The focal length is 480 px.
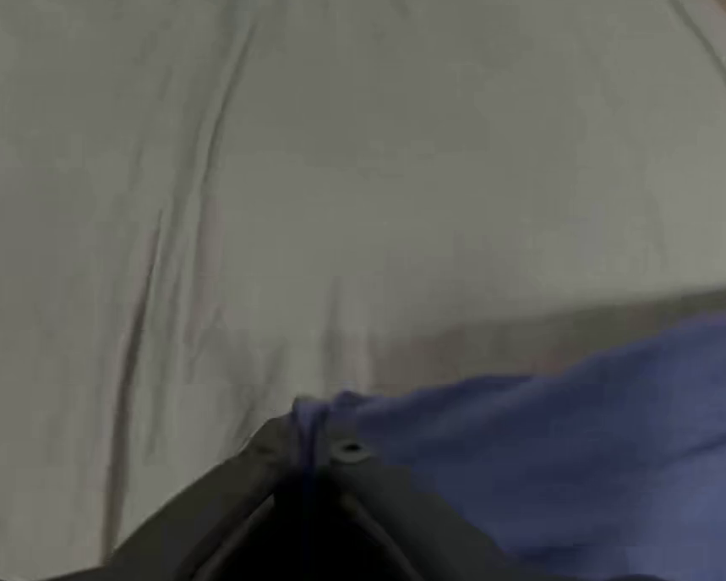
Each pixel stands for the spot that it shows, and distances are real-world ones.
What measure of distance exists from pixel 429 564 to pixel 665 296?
0.818ft

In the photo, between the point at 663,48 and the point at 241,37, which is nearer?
the point at 241,37

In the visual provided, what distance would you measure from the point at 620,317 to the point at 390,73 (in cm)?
19.2

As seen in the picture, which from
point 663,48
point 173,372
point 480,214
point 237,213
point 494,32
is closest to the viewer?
point 173,372

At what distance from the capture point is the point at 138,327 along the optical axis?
178 mm

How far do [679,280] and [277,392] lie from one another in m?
0.24

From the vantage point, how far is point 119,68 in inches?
9.05

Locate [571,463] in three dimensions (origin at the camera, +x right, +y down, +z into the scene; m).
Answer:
(0.090, 0.076, 0.191)

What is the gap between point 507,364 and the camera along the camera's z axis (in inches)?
8.21

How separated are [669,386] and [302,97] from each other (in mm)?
251

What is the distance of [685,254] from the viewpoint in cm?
26.7

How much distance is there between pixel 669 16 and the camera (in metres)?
0.45

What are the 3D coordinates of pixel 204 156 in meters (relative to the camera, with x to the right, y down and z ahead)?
(-0.076, -0.064, 0.217)

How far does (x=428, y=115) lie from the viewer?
262 millimetres

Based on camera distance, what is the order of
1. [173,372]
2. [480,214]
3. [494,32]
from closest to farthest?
[173,372] < [480,214] < [494,32]

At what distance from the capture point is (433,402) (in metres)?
0.19

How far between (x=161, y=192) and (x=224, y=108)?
2.42 inches

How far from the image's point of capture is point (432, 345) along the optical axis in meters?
0.20

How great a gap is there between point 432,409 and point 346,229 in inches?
3.47

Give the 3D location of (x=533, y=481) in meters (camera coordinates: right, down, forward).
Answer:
(0.072, 0.081, 0.188)

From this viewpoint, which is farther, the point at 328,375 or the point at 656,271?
the point at 656,271

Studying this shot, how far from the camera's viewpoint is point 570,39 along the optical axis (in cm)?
34.5
